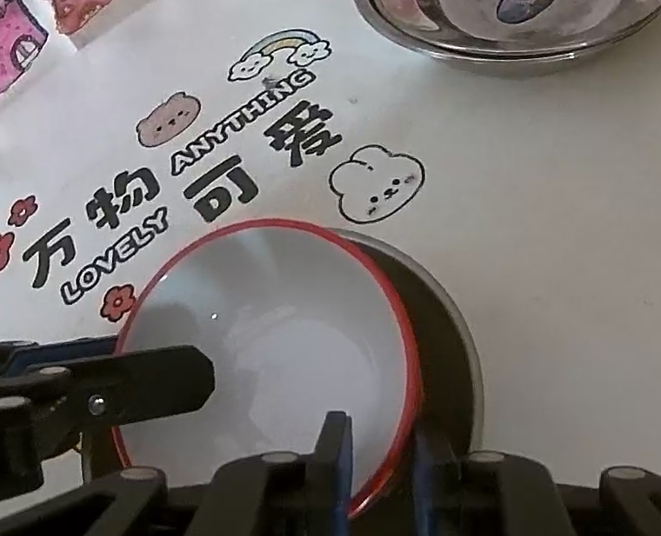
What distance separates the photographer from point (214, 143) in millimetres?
319

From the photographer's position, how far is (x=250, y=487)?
86 millimetres

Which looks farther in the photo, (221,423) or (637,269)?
(637,269)

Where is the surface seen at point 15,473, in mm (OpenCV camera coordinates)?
(-63, 40, 113)

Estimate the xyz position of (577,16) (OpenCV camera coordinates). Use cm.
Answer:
(11.8, -12.3, 27.9)

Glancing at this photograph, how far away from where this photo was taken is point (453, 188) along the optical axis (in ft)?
0.86

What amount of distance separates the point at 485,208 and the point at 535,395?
0.08 m

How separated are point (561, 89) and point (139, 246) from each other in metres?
0.21

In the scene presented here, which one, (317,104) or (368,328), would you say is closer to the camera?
(368,328)

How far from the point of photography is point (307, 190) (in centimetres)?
28.5

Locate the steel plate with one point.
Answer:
(449, 357)

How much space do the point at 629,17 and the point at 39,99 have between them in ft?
1.18

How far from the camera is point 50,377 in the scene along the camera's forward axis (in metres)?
0.14

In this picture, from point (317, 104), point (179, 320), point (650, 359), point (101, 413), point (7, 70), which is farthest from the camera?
point (7, 70)

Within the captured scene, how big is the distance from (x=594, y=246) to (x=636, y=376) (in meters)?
0.06

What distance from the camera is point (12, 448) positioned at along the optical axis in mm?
112

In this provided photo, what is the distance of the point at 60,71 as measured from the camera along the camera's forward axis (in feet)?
1.33

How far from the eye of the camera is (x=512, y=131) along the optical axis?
0.27m
